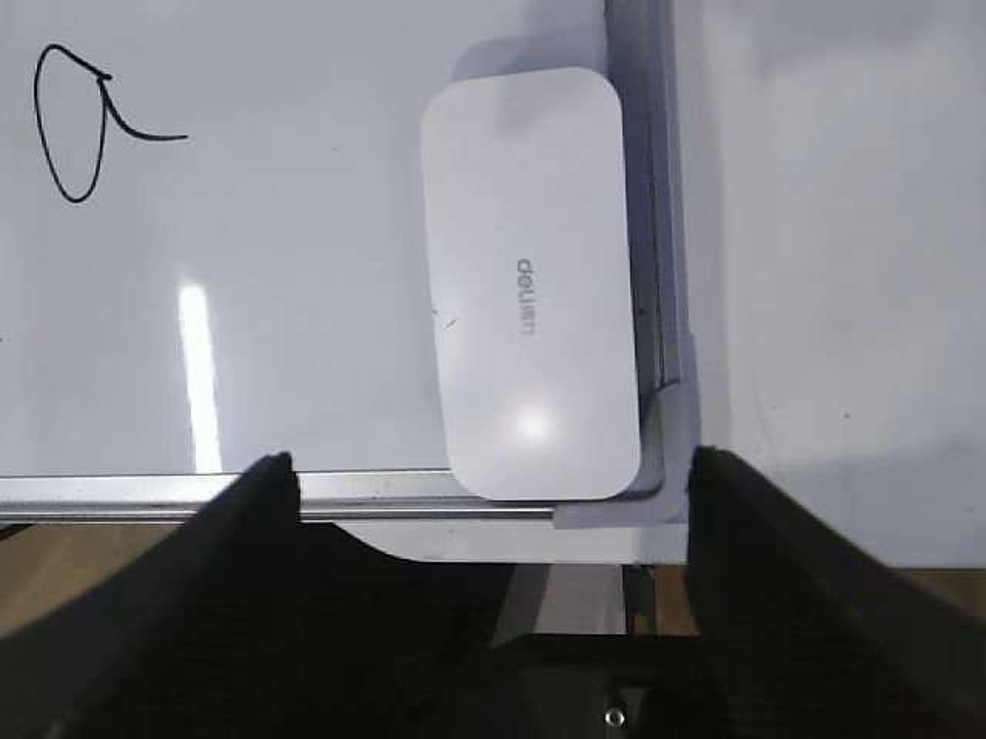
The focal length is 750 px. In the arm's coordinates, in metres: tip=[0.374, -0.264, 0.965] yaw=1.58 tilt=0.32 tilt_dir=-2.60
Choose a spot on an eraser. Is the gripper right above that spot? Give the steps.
Eraser: pixel (530, 279)
Where the gripper would land: (541, 372)
Offset right in the picture ≈ -0.004 m
Offset up in the picture ≈ 0.027 m
Picture right, in the arm's axes = (cos(yaw), sin(yaw)) = (cos(1.58), sin(1.58)) = (-0.009, 1.000)
Picture up, in the arm's axes = (-sin(yaw), cos(yaw)) = (-1.000, -0.009)
Move = offset right × picture right + offset up × picture up = -0.004 × (-0.009, 1.000) + 0.027 × (-1.000, -0.009) = (-0.027, -0.004) m
New position = tip + move = (0.374, -0.264) + (-0.027, -0.004) = (0.347, -0.268) m
Distance to move = √((-0.027)² + (-0.004)²) = 0.027 m
Lined up (within 0.02 m)? 0.027 ≥ 0.02, so no
